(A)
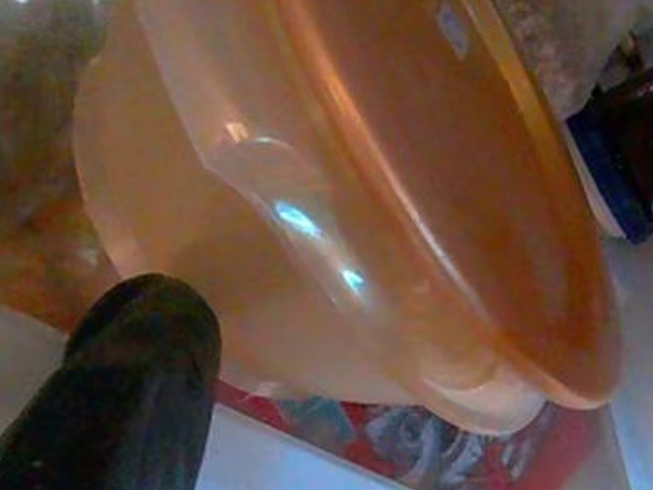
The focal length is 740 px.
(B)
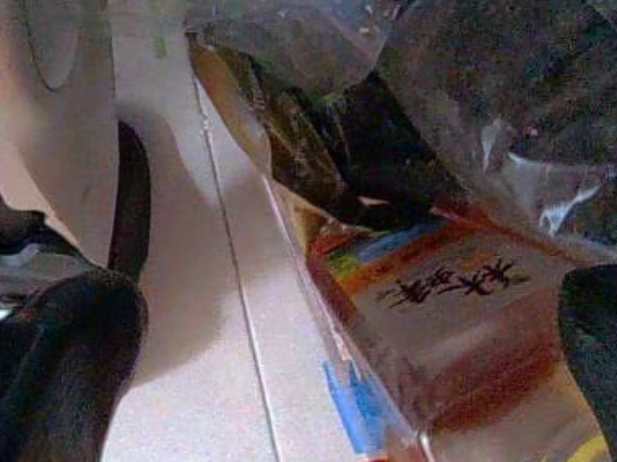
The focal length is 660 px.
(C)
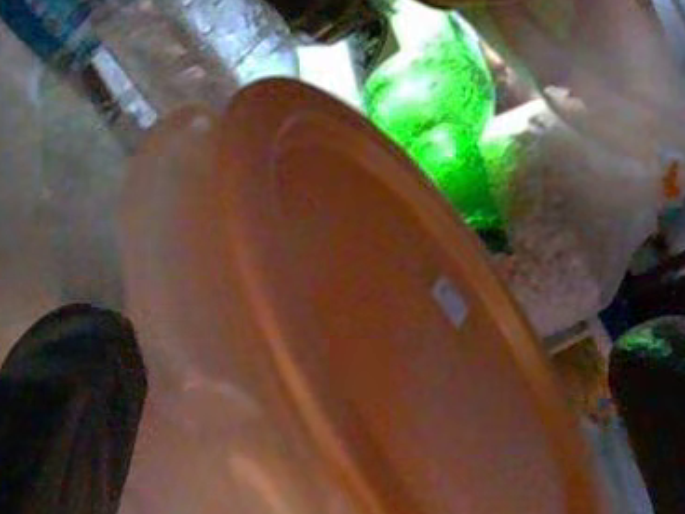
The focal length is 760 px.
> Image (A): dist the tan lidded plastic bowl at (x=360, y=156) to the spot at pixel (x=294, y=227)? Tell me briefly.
Straight line: 0.5 inches.
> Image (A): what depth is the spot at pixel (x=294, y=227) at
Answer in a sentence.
The spot at pixel (x=294, y=227) sits about 3.5 inches away.
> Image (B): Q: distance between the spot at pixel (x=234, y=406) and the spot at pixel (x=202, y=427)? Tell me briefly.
Roughly 1.3 inches.
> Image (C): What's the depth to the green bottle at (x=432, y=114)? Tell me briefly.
About 15.0 inches from the camera.
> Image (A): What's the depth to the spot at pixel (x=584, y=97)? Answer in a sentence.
It's about 12.8 inches away.
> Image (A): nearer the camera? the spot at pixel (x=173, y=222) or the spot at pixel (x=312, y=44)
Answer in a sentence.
The spot at pixel (x=312, y=44) is nearer the lens.
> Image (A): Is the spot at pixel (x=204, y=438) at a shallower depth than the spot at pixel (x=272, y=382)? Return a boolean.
true
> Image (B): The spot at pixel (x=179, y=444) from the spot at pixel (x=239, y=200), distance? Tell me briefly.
Somewhere around 8.7 inches.
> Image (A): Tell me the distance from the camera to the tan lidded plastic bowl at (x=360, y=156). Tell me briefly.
Estimated at 3.3 inches.
